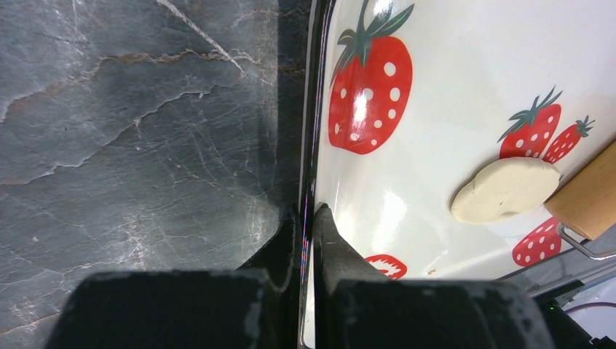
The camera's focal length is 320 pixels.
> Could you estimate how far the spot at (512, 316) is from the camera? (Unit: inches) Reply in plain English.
I'd say 1.2 in.
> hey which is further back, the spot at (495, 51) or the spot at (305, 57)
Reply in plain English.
The spot at (495, 51), it's more distant.
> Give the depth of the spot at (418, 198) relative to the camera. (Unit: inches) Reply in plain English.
Close to 7.4 in.
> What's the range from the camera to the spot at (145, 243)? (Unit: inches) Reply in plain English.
Around 5.2 in.
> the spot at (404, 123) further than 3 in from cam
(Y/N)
Y
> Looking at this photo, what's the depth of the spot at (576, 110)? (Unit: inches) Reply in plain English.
It's roughly 7.9 in from the lens.
